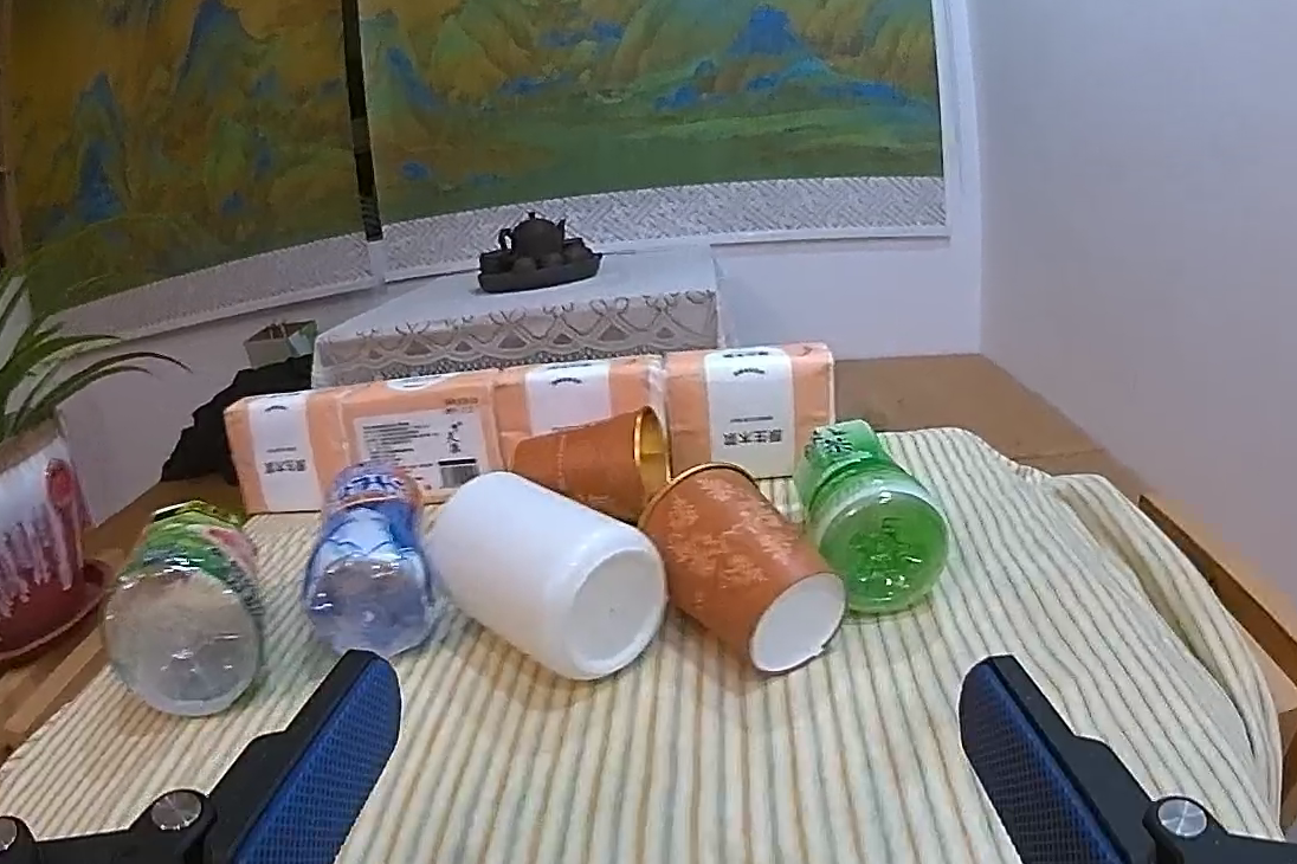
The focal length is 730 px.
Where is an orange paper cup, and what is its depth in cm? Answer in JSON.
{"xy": [742, 571], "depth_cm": 29.8}
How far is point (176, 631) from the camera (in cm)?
27.0
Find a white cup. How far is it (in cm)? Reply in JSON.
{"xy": [565, 581], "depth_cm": 28.2}
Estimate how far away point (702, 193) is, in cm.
171.9
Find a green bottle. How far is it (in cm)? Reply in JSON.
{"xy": [873, 522], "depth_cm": 32.4}
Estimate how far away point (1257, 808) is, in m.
0.178
